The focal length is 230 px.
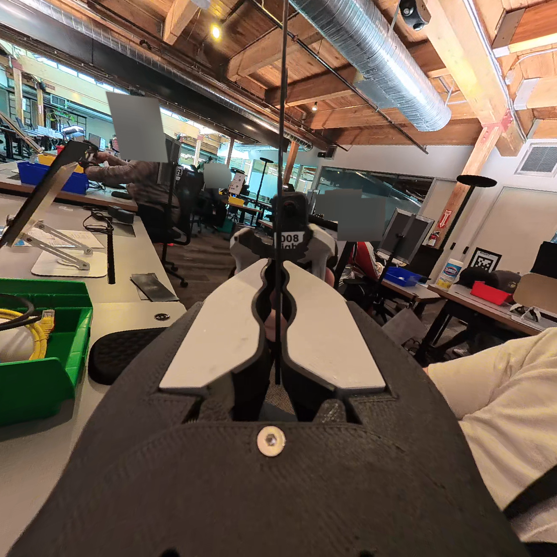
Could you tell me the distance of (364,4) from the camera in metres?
2.018

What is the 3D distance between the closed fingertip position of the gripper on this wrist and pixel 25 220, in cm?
69.4

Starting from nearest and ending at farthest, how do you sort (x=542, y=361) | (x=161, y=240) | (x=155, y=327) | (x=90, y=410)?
(x=542, y=361) < (x=90, y=410) < (x=155, y=327) < (x=161, y=240)

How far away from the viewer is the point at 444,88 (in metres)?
3.555

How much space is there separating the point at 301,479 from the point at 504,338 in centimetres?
205.9

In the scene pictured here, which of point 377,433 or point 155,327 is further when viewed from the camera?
point 155,327

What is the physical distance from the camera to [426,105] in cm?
299.4

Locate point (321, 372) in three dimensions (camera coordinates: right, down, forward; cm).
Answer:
(1.3, 2.7, 6.8)

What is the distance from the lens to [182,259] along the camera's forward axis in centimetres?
293.1

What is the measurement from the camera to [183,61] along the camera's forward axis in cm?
457.6

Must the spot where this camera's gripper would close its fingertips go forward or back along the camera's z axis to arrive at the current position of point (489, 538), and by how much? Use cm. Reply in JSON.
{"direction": "back", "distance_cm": 10.4}

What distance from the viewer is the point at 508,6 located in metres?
2.304

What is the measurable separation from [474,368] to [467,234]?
5.637 m

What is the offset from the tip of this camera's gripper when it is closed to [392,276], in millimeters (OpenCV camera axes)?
(978, -8, 1861)

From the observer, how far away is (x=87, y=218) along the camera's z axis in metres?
1.218

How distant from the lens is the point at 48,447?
0.885 ft

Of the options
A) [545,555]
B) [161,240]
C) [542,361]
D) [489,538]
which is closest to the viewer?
[489,538]

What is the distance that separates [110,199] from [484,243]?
5.865 m

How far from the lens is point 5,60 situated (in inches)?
161.96

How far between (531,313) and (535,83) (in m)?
3.531

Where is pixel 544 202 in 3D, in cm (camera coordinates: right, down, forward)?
(445.7, -127.8, 392.1)

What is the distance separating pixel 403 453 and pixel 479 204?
6.098 meters

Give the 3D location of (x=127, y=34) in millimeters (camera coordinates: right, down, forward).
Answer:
(-2707, -4381, 4189)

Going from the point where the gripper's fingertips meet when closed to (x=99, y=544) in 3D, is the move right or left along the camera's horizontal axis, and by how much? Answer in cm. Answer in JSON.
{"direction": "left", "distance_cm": 2.7}

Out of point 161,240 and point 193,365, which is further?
point 161,240

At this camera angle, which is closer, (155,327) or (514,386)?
(514,386)

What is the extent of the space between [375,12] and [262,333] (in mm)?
3271
